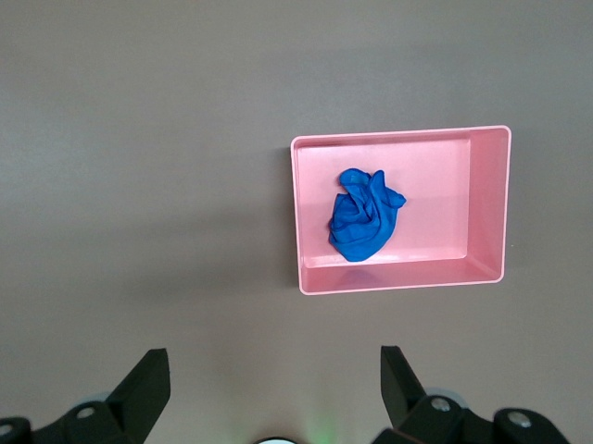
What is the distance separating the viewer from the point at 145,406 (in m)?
0.13

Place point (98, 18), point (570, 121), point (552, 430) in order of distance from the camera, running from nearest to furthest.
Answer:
point (552, 430), point (98, 18), point (570, 121)

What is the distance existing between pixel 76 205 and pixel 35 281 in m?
0.17

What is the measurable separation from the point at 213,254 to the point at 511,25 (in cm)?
62.1

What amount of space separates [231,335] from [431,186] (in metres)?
0.45

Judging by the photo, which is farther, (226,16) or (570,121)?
(570,121)

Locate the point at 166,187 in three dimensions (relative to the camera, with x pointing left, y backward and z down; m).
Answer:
(0.226, -0.612, -0.062)

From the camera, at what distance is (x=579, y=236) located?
638 mm

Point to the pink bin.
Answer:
(398,138)

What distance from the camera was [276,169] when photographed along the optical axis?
609 mm

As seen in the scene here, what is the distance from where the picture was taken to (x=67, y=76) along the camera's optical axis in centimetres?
57.4

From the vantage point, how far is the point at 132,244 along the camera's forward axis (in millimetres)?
631

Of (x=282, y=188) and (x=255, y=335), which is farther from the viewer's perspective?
(x=255, y=335)

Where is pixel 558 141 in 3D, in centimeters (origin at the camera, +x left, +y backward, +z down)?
(-44.2, -60.5, -13.9)

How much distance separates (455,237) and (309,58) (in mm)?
398

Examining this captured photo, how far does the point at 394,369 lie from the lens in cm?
13.0

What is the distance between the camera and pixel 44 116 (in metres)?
0.59

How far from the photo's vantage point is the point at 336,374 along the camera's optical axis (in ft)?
2.25
